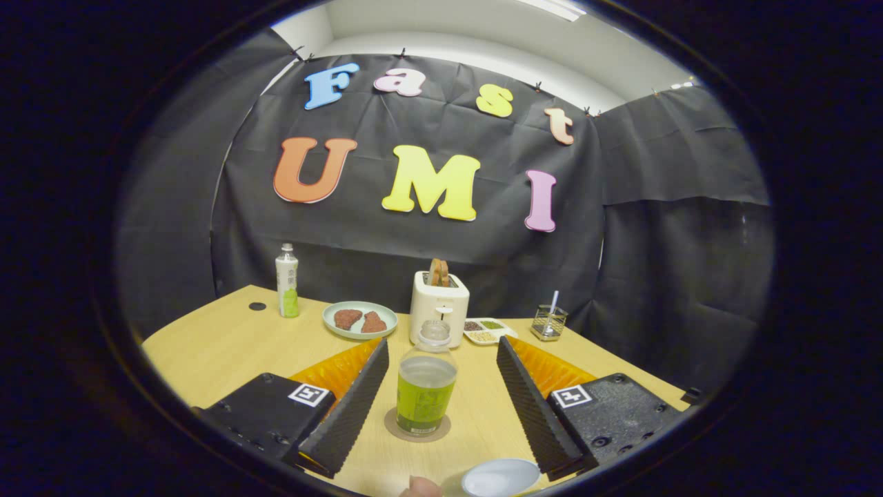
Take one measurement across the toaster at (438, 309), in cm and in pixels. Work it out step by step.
Actual size ≈ 12.1 cm
Edges: (411, 306), (466, 312)
Size in pixels = √((466 - 411)² + (312 - 306)²) = 55 px
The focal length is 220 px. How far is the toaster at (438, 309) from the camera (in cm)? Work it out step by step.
Depth = focal length · actual size / size in pixels = 220 · 12.1 / 55 = 48.4 cm
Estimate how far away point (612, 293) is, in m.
0.84
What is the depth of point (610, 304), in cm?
83.7
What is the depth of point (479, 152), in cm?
80.4
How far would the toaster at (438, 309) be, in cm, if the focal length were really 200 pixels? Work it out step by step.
Depth = focal length · actual size / size in pixels = 200 · 12.1 / 55 = 44.0 cm
